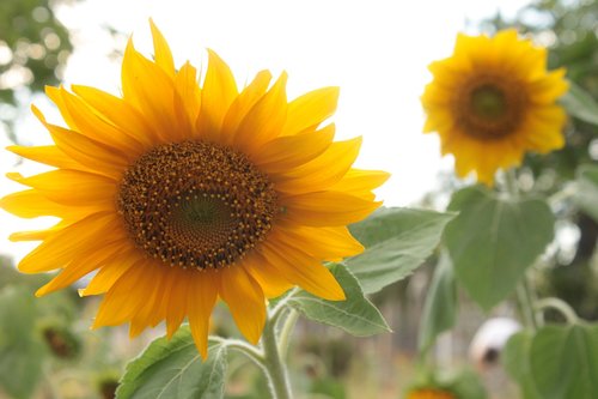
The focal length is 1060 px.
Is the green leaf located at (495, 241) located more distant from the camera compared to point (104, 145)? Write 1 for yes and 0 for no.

1

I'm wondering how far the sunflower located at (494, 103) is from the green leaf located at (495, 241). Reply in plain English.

Somewhere around 19.6 cm.

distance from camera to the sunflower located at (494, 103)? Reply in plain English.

Maybe 122.1 cm.

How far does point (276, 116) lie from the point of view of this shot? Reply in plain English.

78.6 cm.

